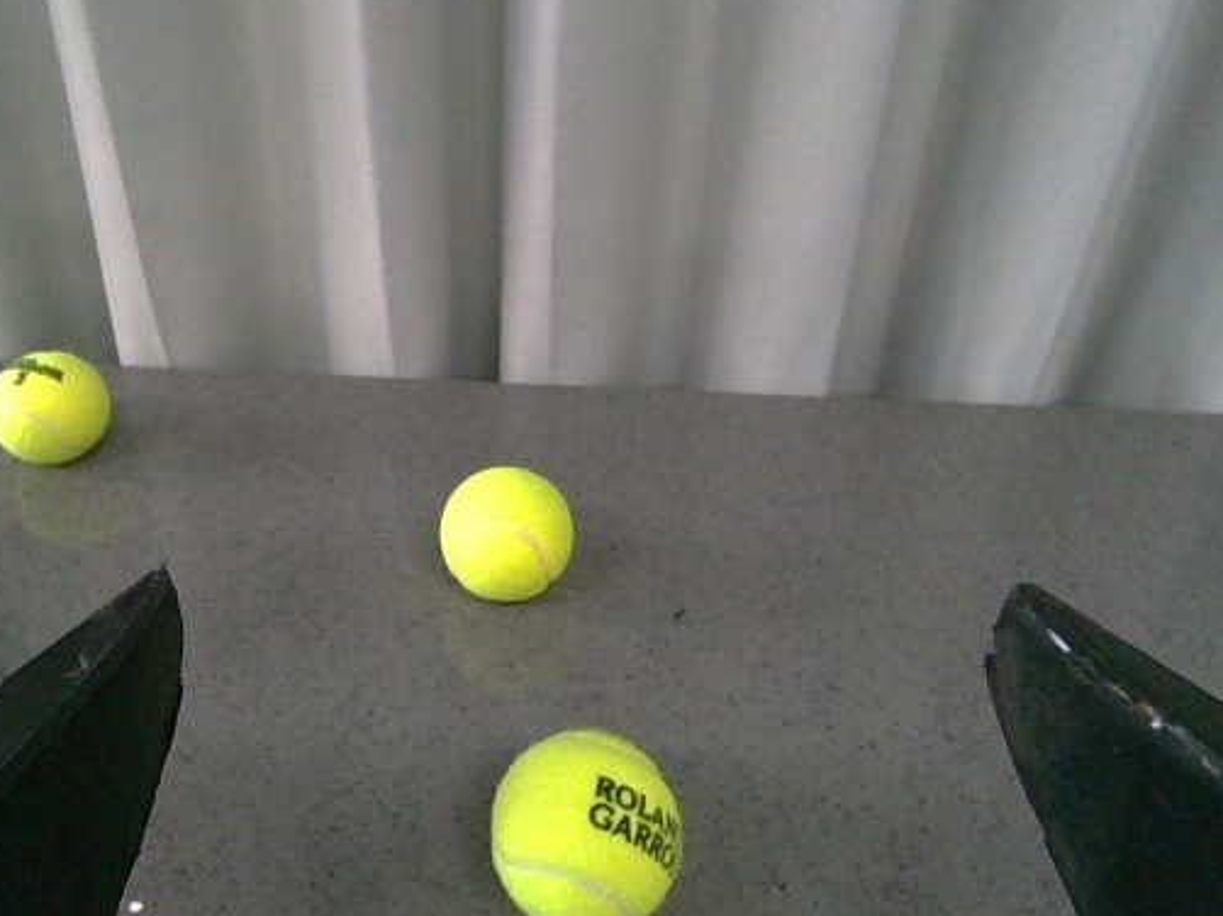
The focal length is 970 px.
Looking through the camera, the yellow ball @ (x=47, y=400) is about 564 mm away.
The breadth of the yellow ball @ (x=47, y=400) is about 69 mm.
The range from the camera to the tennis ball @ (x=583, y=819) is 323 mm.
